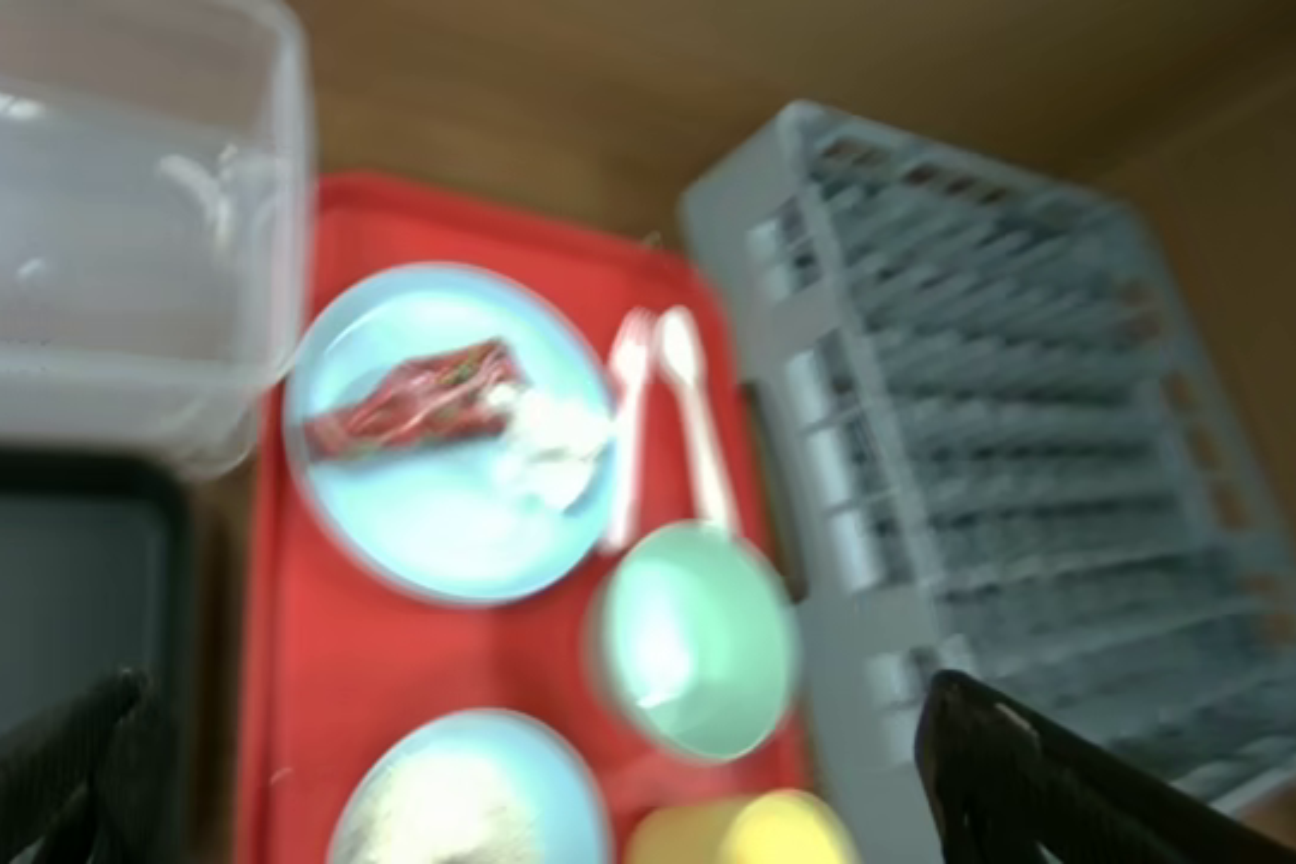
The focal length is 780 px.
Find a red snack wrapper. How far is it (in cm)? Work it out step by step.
Location: (426, 406)
Endpoints: (402, 364), (423, 446)
Size in pixels = √((423 - 402)² + (446 - 364)²) = 85 px
True size ≈ 4.3 cm
Distance from the camera = focal length · true size / size in pixels = 780 · 4.3 / 85 = 39.5 cm
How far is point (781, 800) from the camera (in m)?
0.33
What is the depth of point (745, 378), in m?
0.52
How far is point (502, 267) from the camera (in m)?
0.48
